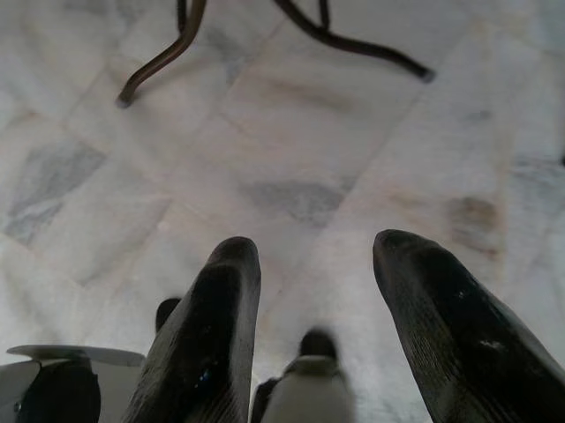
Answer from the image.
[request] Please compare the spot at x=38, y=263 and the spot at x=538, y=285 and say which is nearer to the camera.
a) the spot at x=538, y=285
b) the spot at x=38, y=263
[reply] a
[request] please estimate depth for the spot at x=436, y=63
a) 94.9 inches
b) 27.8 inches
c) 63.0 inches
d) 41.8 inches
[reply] b
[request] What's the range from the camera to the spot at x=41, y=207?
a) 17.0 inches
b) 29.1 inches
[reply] b
